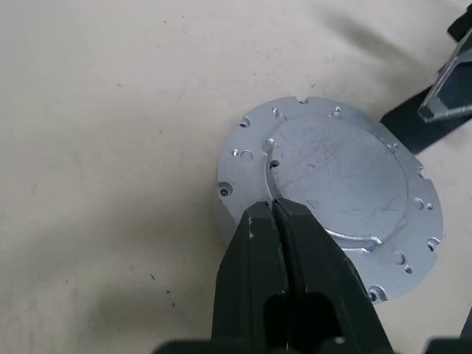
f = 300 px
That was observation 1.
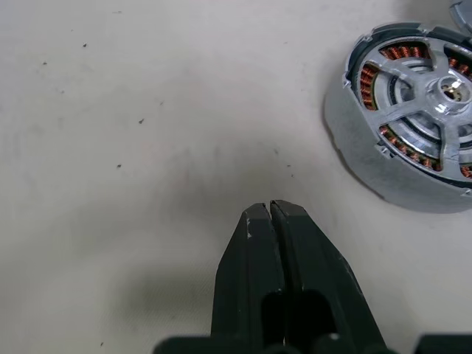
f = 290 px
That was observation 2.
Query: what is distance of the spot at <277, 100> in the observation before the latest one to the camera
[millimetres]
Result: approx. 139 millimeters
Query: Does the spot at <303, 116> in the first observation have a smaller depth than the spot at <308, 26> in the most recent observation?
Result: yes
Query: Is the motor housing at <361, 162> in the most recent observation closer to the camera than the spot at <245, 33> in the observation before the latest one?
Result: yes
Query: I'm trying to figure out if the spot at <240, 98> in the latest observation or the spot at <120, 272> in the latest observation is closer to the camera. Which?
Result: the spot at <120, 272> in the latest observation
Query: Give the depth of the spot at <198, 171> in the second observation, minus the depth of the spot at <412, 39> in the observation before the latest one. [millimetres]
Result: -131 millimeters
